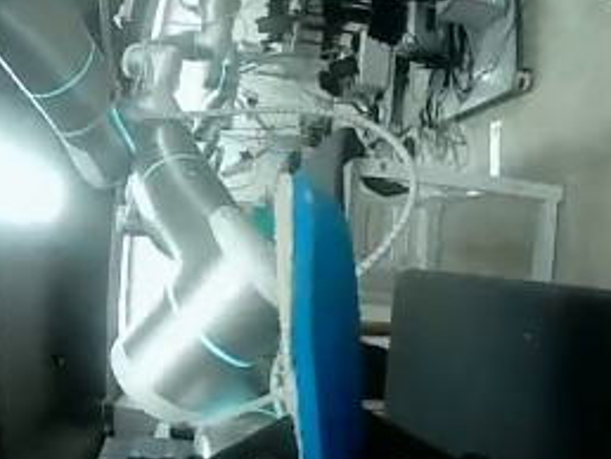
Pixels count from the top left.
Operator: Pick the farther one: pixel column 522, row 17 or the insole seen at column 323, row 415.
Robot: I think pixel column 522, row 17.
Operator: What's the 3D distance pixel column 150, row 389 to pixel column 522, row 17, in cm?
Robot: approx 179.0 cm
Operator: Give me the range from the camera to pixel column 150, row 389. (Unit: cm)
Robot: Roughly 37.0 cm.
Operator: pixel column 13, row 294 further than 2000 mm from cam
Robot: yes
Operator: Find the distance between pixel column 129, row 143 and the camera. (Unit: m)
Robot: 0.485 m.
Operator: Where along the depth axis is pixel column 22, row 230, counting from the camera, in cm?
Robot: Roughly 323.9 cm.
